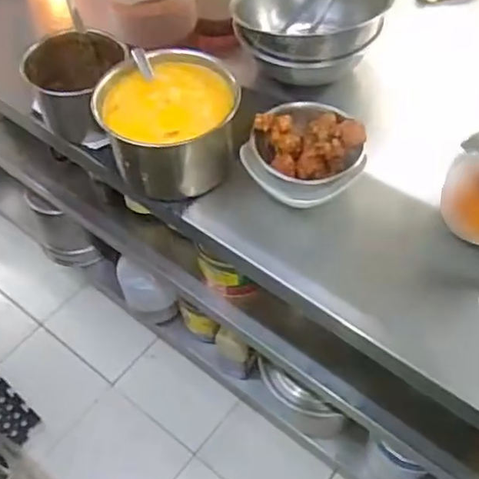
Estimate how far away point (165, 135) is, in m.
0.757
